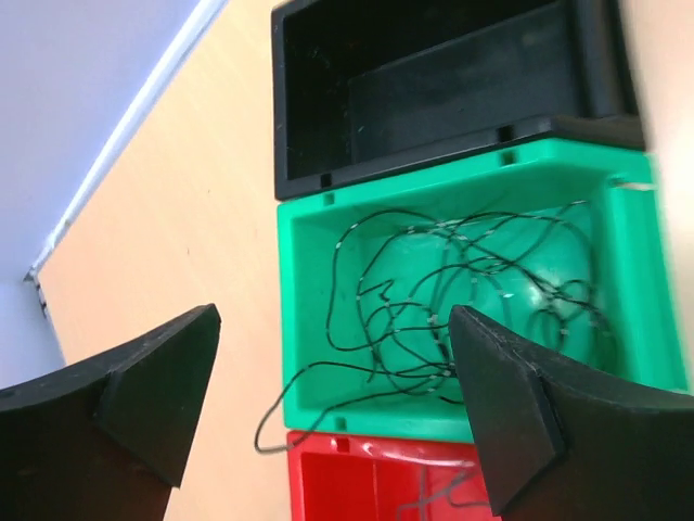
If I pad the canvas so the green plastic bin at [540, 176] ends up centred, which side needs no padding, left or right?

left

On which side should I place a label so it sits over the green plastic bin at [540, 176], left or right?

right

